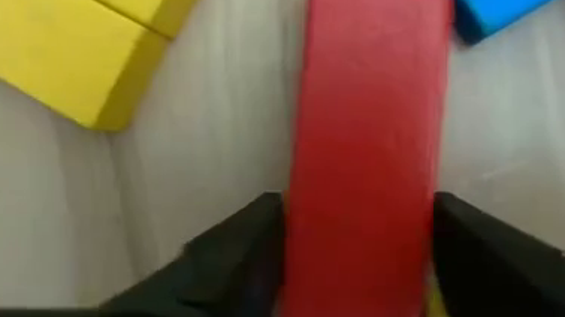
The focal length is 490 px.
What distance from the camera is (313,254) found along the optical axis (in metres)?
0.089

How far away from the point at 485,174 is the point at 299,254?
0.150 ft

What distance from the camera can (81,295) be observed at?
0.395 feet

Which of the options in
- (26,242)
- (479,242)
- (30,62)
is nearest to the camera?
(479,242)

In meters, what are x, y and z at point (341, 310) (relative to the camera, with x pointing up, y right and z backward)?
(-0.027, 0.011, -0.089)

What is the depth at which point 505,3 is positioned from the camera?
8.8cm

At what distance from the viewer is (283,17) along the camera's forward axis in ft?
0.348

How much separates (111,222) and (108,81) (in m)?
0.036

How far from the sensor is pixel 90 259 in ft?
0.391

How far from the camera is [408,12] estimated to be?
0.083 metres

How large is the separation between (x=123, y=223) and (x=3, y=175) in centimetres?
3.2

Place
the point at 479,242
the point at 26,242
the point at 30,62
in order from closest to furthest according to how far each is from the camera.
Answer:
the point at 479,242 < the point at 30,62 < the point at 26,242

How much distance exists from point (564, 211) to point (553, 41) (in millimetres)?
37

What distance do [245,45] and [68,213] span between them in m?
0.058

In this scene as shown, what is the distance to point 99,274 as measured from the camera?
4.69 inches

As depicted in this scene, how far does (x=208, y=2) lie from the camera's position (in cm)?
10.8

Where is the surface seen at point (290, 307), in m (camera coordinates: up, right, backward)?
(-0.027, 0.002, -0.090)

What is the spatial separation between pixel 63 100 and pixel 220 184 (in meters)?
0.037

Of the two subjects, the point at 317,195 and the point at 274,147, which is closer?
the point at 317,195

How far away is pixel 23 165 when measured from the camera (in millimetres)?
119

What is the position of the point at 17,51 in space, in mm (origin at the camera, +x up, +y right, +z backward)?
(22, -54, -100)

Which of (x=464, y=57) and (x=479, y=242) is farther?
(x=464, y=57)

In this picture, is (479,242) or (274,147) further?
(274,147)
